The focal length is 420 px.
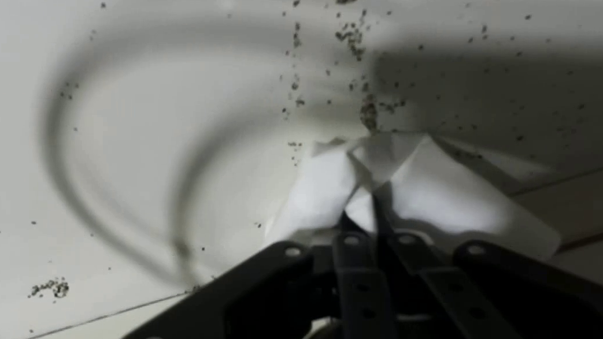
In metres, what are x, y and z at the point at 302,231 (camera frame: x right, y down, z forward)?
(0.000, 0.021, 0.142)

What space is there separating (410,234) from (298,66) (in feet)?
0.208

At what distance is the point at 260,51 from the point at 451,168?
0.075 meters

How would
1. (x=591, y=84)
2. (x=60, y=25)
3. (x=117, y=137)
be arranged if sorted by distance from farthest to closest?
(x=591, y=84)
(x=117, y=137)
(x=60, y=25)

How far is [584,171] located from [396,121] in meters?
0.090

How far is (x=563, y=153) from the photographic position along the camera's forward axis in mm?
175

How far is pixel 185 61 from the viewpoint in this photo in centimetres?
12.9

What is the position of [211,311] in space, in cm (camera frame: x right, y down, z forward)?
(-2.0, 3.2, 9.5)

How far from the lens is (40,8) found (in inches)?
4.50

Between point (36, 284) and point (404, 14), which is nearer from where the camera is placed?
point (404, 14)

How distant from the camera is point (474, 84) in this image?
0.495 ft

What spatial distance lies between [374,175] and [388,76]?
0.034 metres

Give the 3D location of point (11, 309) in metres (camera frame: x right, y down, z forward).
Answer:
(-0.123, 0.059, 0.174)

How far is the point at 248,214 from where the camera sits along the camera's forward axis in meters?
0.166

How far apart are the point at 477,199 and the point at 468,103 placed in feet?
0.117

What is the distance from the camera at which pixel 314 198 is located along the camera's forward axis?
141mm

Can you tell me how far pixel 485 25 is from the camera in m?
0.140

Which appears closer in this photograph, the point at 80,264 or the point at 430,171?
the point at 430,171

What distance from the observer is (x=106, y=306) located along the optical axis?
0.181 meters

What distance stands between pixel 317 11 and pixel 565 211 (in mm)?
129

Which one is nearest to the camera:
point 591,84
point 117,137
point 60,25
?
point 60,25

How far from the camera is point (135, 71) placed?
0.421 ft

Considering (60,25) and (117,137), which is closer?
(60,25)
